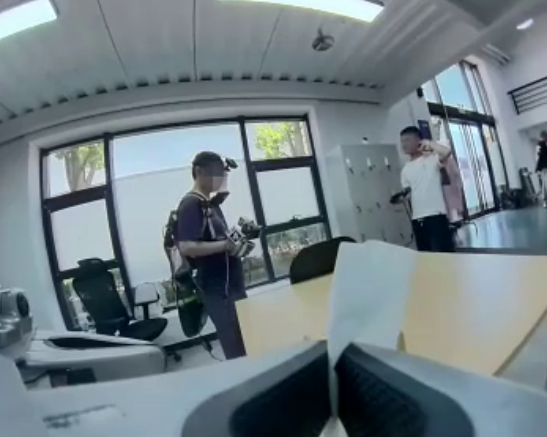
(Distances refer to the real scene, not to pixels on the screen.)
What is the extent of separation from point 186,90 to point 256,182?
1.307 meters

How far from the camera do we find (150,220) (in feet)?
8.985

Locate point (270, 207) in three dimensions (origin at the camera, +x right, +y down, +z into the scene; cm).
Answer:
(-4.3, -13.7, 301.4)

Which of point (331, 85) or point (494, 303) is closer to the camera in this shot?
point (494, 303)

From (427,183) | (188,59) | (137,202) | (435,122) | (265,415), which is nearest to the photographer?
(265,415)

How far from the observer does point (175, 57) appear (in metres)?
2.097

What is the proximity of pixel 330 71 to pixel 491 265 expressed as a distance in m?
2.831

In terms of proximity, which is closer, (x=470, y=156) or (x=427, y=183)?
(x=427, y=183)

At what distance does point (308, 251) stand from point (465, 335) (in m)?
0.869

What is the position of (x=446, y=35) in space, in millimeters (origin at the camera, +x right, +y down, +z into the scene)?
(1746, -2067, 1765)

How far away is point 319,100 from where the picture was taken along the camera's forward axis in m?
2.941

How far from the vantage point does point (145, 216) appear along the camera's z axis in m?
2.731

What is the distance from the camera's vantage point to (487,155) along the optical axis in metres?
3.523

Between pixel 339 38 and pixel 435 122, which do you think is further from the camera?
pixel 435 122

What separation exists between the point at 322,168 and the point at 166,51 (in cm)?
215.5

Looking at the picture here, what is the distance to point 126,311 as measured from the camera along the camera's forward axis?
87.10 inches

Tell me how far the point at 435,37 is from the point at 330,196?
2.317 meters

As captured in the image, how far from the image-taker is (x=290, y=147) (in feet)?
10.208

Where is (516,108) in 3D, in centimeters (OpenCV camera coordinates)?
(487.0, -244.0, 305.2)

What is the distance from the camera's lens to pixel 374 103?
123.13 inches

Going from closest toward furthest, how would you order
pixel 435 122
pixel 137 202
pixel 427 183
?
pixel 427 183, pixel 137 202, pixel 435 122

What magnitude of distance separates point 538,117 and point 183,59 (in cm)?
590.5

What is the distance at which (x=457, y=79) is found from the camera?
11.858 feet
